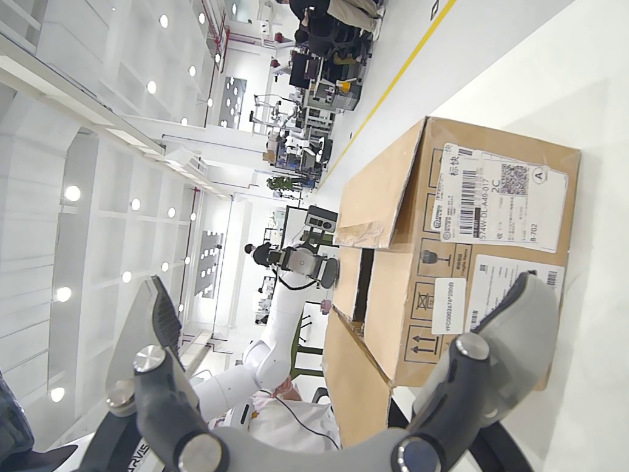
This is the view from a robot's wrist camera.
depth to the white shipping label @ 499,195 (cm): 26
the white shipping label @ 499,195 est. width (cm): 8
